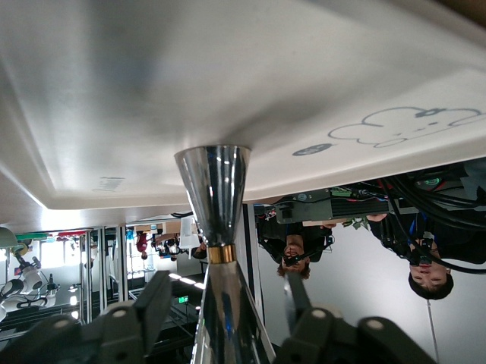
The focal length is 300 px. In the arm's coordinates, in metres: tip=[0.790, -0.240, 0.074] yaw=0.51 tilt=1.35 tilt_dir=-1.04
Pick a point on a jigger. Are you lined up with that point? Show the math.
Jigger: at (215, 228)
Where the gripper would land, going straight down: (214, 160)
Offset right in the image ≈ -0.002 m
Offset up in the image ≈ 0.019 m (measured in the arm's xy plane; from this camera angle, the point appears below the landing spot)
Image right, in the arm's axes = (cos(yaw), sin(yaw)) = (cos(0.51), sin(0.51)) = (0.873, 0.488)
Image up, in the arm's axes = (-sin(yaw), cos(yaw)) = (-0.488, 0.873)
Move = offset right * image right + offset up * image up = -0.002 * (0.873, 0.488) + 0.019 * (-0.488, 0.873) = (-0.011, 0.016) m
New position = tip + move = (0.790, -0.240) + (-0.011, 0.016) = (0.779, -0.224) m
Length of the move = sqrt((-0.011)^2 + 0.016^2) = 0.019 m
Lined up (within 0.02 m)? 0.019 < 0.02, so yes
